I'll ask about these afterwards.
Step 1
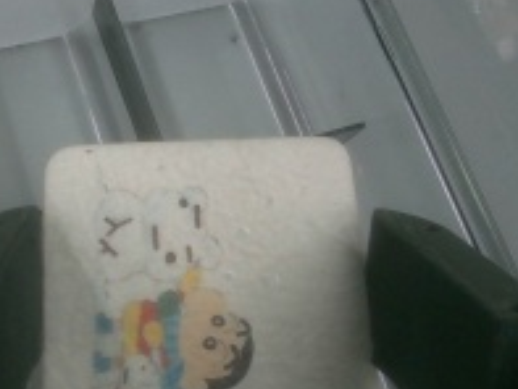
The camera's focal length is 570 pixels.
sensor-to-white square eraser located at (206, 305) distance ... 9.0 cm
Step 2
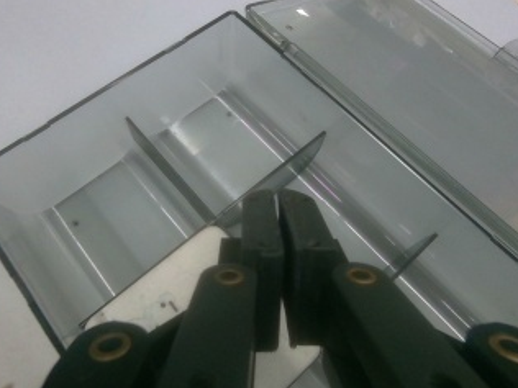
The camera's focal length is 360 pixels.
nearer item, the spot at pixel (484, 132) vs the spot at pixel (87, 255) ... The spot at pixel (87, 255)
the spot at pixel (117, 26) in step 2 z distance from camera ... 20.1 cm
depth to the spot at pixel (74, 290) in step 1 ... 8.7 cm
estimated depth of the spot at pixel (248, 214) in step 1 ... 9.4 cm
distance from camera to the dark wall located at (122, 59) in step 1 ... 15.9 cm
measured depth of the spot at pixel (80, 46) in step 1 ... 17.3 cm
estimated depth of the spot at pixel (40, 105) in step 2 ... 17.9 cm
